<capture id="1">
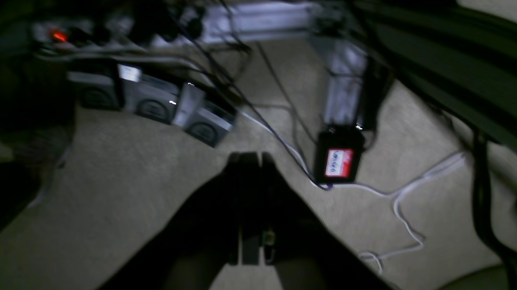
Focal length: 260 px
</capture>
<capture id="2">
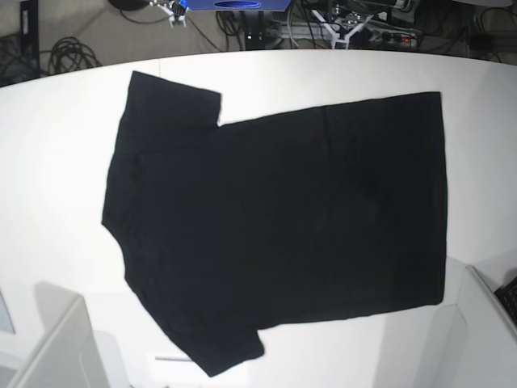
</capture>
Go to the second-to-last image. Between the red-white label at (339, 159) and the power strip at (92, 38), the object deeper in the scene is the red-white label.
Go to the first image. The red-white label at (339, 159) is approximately 6.0 centimetres in width.
